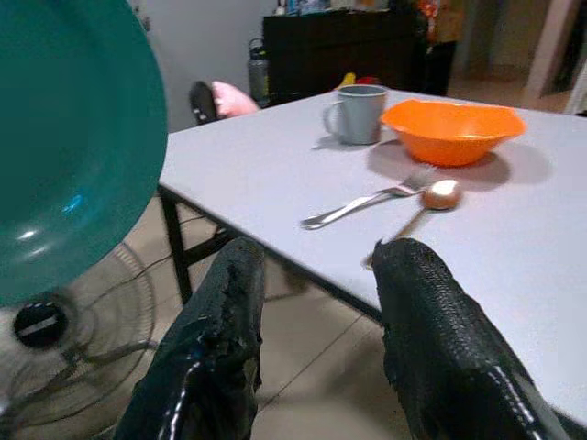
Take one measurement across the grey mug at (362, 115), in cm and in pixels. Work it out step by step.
True size: about 7.1 cm
Edge pixels: (334, 115), (381, 115)
Size in the image = 381 - 334 = 47 px
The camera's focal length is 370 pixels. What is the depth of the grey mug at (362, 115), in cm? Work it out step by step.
Distance = focal length * true size / size in the image = 370 * 7.1 / 47 = 55.9 cm
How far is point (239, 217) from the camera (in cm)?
40.1
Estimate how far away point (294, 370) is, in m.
0.950
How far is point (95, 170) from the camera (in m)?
0.262
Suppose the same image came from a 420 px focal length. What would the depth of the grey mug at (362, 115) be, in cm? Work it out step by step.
Distance = focal length * true size / size in the image = 420 * 7.1 / 47 = 63.4 cm
